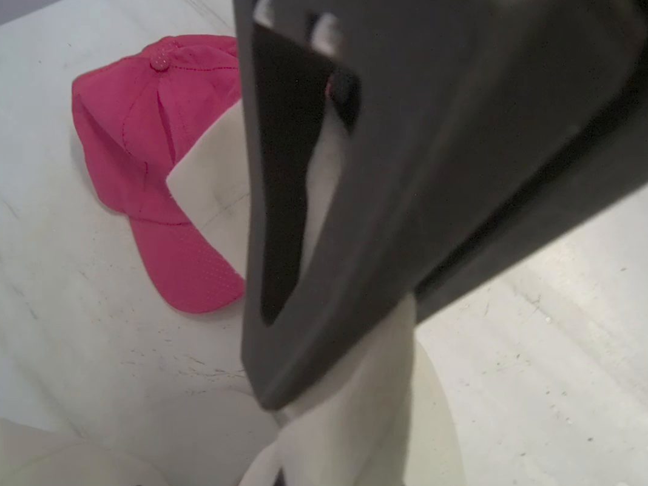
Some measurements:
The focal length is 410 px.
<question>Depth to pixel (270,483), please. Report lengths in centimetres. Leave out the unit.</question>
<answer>11.4</answer>
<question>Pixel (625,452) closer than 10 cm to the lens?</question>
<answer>Nope</answer>
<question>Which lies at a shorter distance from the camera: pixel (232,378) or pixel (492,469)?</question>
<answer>pixel (492,469)</answer>
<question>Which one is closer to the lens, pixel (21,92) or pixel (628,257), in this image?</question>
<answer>pixel (628,257)</answer>
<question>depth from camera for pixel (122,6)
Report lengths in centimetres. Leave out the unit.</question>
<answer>48.9</answer>
